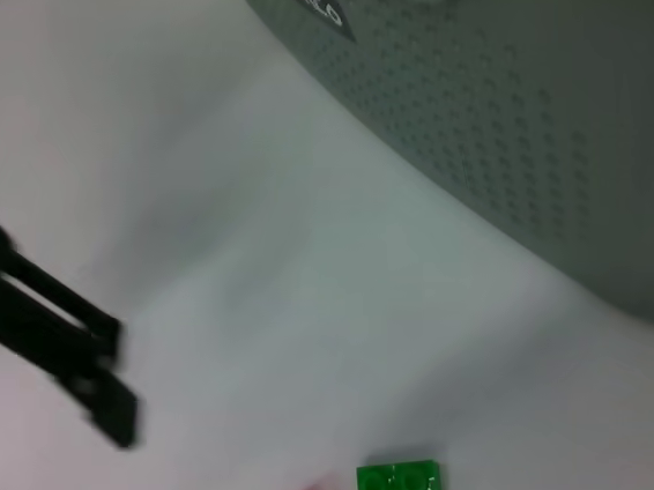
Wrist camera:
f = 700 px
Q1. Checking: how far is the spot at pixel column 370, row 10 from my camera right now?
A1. 22.5 cm.

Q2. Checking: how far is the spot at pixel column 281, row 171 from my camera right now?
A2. 36.4 cm.

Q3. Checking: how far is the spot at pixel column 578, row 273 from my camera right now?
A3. 26.7 cm.

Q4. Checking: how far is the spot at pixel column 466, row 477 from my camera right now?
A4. 27.2 cm.

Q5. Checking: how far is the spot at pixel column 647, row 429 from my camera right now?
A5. 25.7 cm.

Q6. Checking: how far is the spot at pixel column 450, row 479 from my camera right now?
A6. 27.4 cm.

